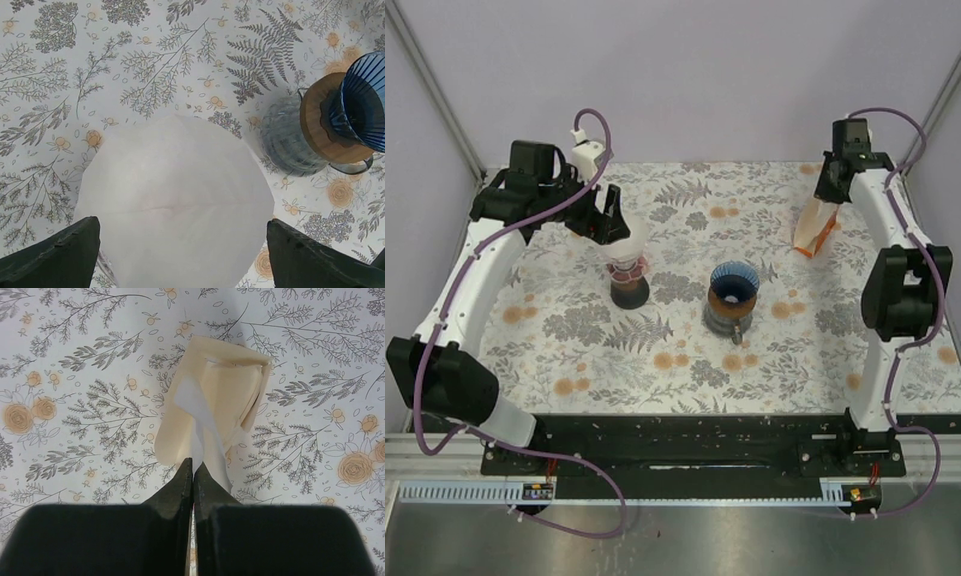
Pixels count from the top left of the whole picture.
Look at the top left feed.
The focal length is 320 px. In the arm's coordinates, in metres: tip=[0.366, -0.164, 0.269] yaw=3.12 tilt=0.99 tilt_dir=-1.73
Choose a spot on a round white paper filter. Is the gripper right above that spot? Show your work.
Round white paper filter: pixel (168, 181)
Where the gripper would land: (169, 225)
Gap right in the picture ≈ -0.002 m
Gap up in the picture ≈ 0.025 m
Picture right, in the arm's axes = (cos(yaw), sin(yaw)) = (cos(3.12), sin(3.12)) = (-1.000, 0.022)
Picture up, in the arm's axes = (-sin(yaw), cos(yaw)) = (-0.022, -1.000)
Move = gap right * picture right + gap up * picture up = -0.002 * (-1.000, 0.022) + 0.025 * (-0.022, -1.000) = (0.001, -0.025) m
Goal = tip + move = (0.366, -0.164) + (0.001, -0.025) = (0.367, -0.189) m
Length of the move = sqrt(0.001^2 + (-0.025)^2) = 0.025 m
Lined up (within 0.02 m)? 0.025 >= 0.02, so no
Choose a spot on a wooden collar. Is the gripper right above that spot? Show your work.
Wooden collar: pixel (316, 125)
Where the gripper would land: (169, 225)
Gap right in the picture ≈ 0.171 m
Gap up in the picture ≈ 0.104 m
Picture right, in the arm's axes = (cos(yaw), sin(yaw)) = (cos(3.12), sin(3.12)) = (-1.000, 0.022)
Picture up, in the arm's axes = (-sin(yaw), cos(yaw)) = (-0.022, -1.000)
Move = gap right * picture right + gap up * picture up = 0.171 * (-1.000, 0.022) + 0.104 * (-0.022, -1.000) = (-0.173, -0.100) m
Goal = tip + move = (0.366, -0.164) + (-0.173, -0.100) = (0.193, -0.264) m
Length of the move = sqrt((-0.173)^2 + (-0.100)^2) = 0.200 m
Lined up (within 0.02 m)? 0.200 >= 0.02, so no
